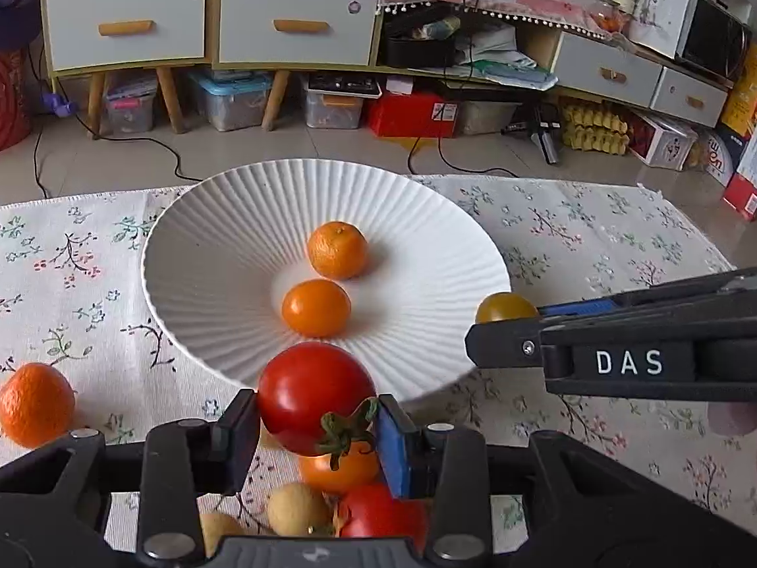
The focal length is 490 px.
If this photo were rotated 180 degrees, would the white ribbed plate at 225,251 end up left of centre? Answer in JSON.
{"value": "no"}
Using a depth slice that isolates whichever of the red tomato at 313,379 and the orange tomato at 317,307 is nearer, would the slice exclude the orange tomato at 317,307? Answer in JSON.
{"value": "yes"}
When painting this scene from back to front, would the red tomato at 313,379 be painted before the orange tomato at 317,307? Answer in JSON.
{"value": "no"}
